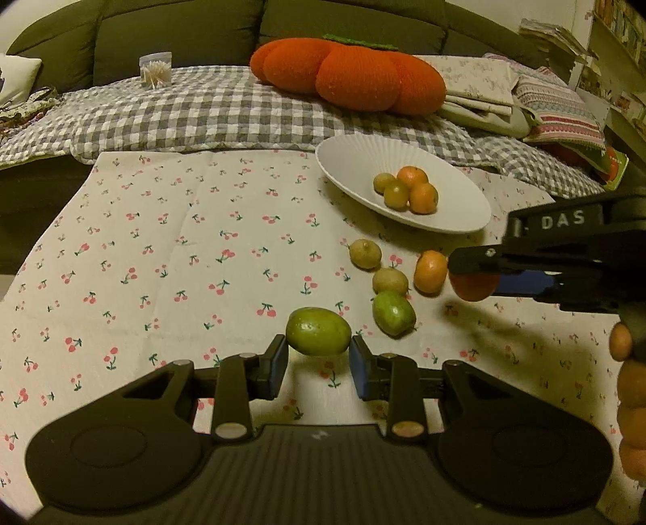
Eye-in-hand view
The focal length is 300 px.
depth at the toothpick jar near <155, 68> (inches)	17
depth at the grey chequered blanket near <181, 117> (inches)	14
depth at the cherry-print cloth near <181, 263> (inches)	9
depth at the dark green sofa near <181, 32> (inches)	24
depth at the orange pumpkin-shaped cushion near <347, 76> (inches)	14
depth at the green oval fruit near <318, 329> (inches)	6
sensor-to-red fruit near <473, 289> distance (inches)	7
estimated depth of the white ribbed plate near <355, 161> (inches)	14
